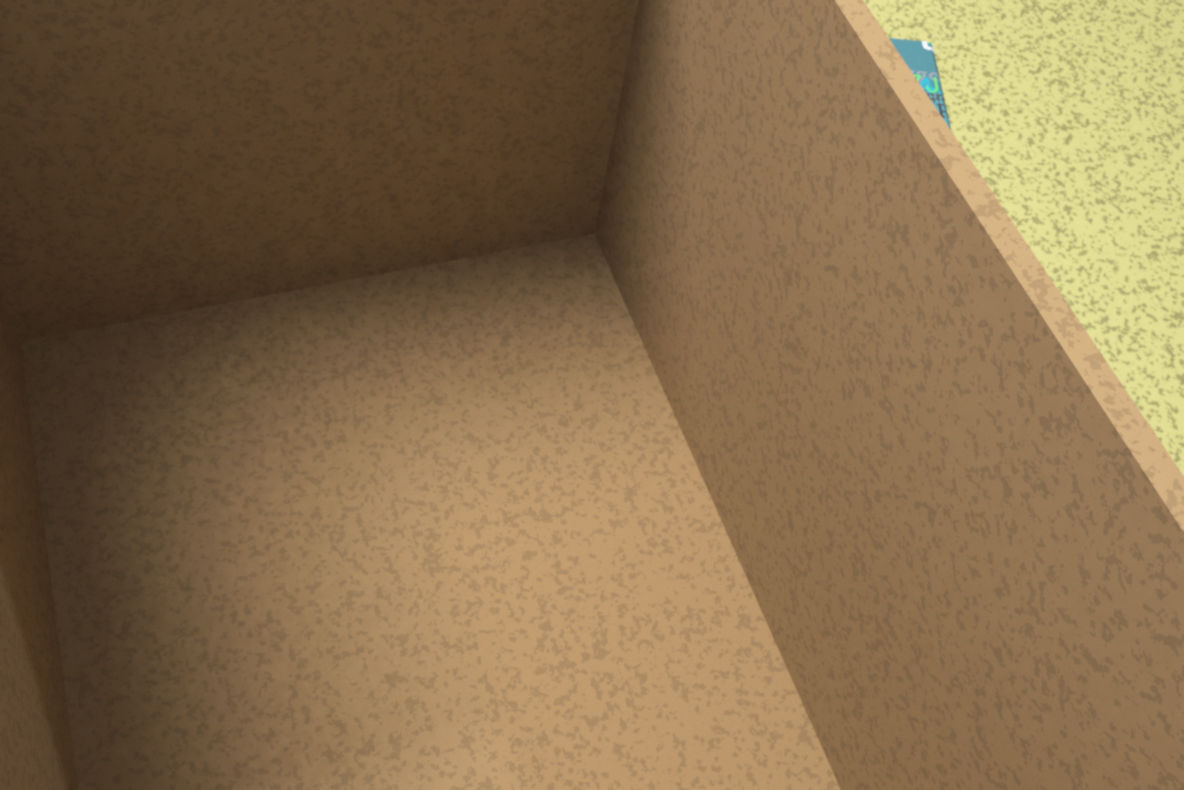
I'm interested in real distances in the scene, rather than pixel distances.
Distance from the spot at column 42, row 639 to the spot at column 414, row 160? approx 16.8 cm
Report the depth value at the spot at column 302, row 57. I'd say 31.6 cm.
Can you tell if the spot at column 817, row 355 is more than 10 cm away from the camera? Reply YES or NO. YES.
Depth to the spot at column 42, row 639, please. It's 29.9 cm away.
